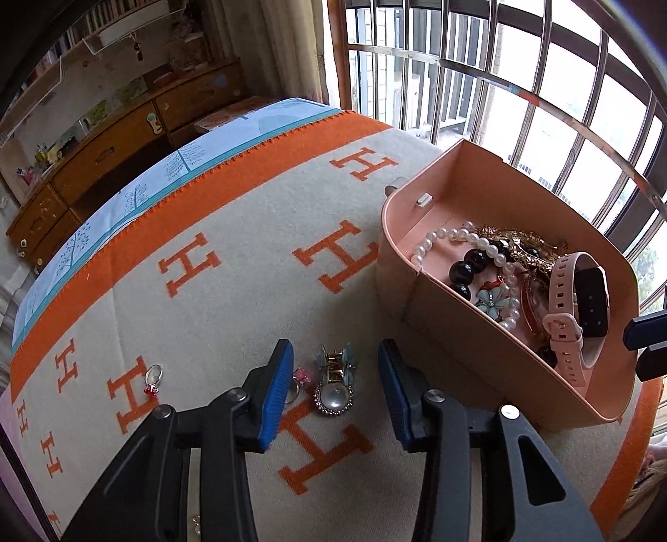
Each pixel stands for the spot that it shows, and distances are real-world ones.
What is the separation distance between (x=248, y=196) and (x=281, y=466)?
7.92 inches

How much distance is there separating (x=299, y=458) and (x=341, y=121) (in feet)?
1.090

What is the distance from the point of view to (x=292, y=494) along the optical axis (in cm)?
9.2

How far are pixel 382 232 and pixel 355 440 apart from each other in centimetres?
9.8

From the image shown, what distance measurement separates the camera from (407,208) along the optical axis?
140 millimetres

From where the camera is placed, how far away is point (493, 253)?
5.15 inches

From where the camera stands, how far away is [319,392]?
0.116 m

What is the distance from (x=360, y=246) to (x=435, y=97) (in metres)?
0.592

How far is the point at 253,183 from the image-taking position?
0.703 feet

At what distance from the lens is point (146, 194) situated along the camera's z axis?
242mm

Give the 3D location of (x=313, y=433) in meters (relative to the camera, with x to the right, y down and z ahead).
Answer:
(-0.009, 0.073, 0.109)

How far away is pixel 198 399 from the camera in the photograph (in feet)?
0.392

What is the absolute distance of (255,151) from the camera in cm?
24.7

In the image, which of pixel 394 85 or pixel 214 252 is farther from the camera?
pixel 394 85

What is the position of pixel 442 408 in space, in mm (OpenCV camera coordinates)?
(35, 40, 69)

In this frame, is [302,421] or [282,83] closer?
[302,421]

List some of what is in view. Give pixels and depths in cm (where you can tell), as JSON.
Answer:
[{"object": "pink ring", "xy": [299, 382]}, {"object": "pink watch", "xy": [571, 317]}, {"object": "flower brooch", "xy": [496, 302], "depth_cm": 11.9}, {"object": "pink box", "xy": [434, 300], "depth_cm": 10.1}, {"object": "small clip", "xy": [336, 361], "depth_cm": 12.5}, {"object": "pearl bracelet", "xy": [471, 240]}]

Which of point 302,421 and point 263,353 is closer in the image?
point 302,421
